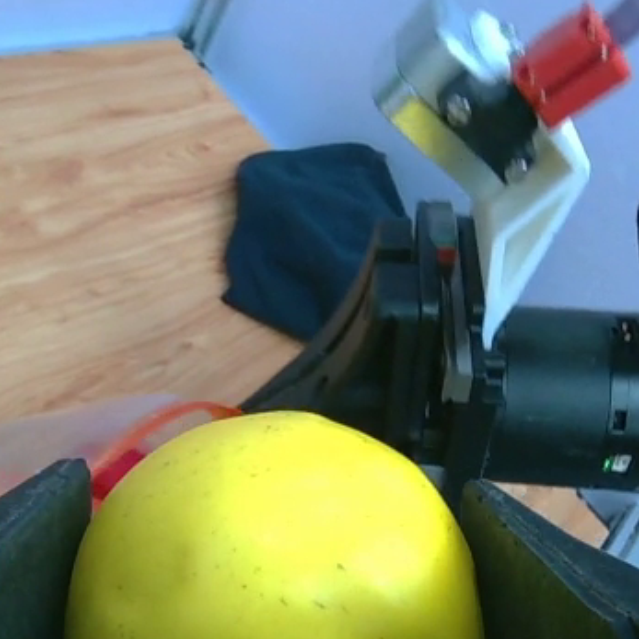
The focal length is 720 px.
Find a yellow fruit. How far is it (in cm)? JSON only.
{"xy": [275, 625], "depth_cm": 10.0}
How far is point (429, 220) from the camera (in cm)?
21.2
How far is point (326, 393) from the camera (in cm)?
21.7
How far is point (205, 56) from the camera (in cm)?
85.8
